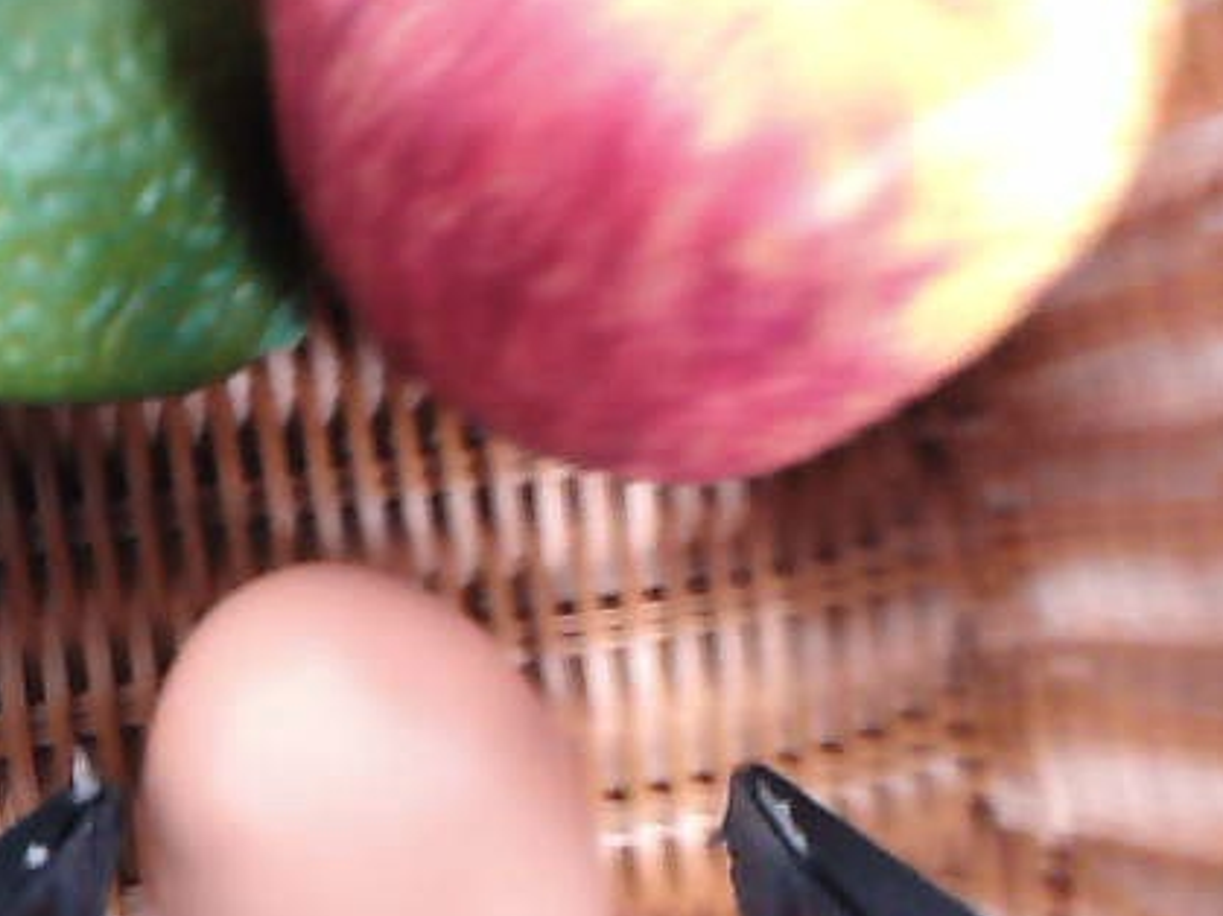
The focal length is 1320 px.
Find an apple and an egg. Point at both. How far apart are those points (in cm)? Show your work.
Apple: at (701, 118), depth ≈ 8.5 cm
Egg: at (377, 882), depth ≈ 11.7 cm
Offset in the image plane ≈ 6.3 cm
Depth offset = 11.7 - 8.5 = 3.2 cm
Distance = √(offset in the image plane² + depth offset²) = √(6.3² + 3.2²) = 7.1 cm
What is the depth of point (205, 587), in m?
0.155
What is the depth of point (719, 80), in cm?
8.5
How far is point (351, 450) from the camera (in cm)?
15.6
